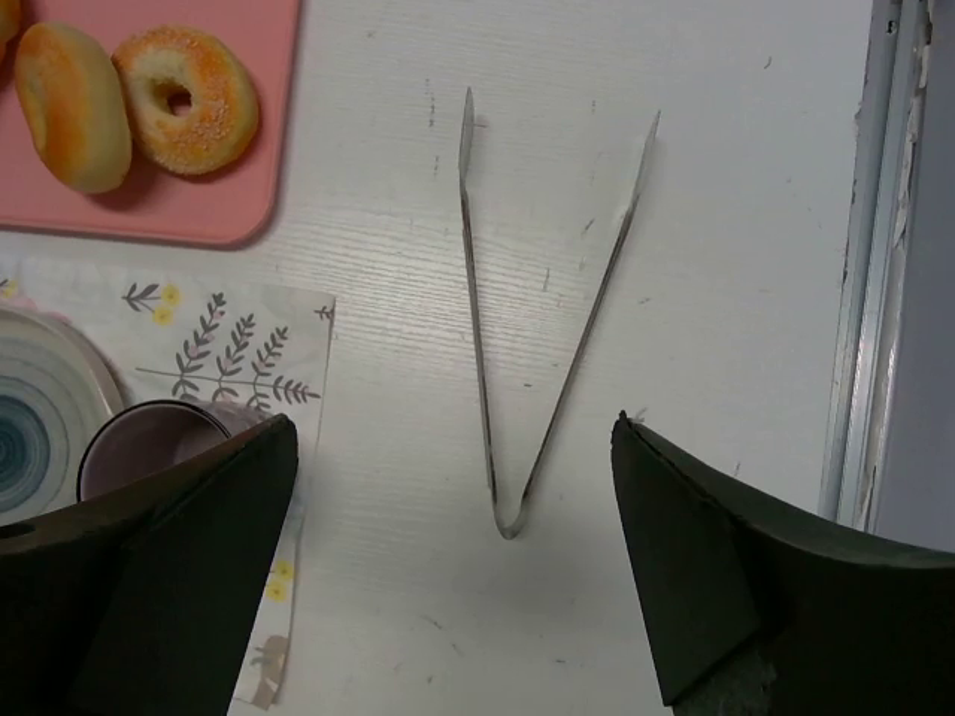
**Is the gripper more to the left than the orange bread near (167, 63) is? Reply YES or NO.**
NO

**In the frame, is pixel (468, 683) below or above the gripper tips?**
below

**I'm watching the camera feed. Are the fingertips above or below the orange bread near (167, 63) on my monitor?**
below

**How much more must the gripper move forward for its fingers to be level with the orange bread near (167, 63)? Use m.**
0.283 m

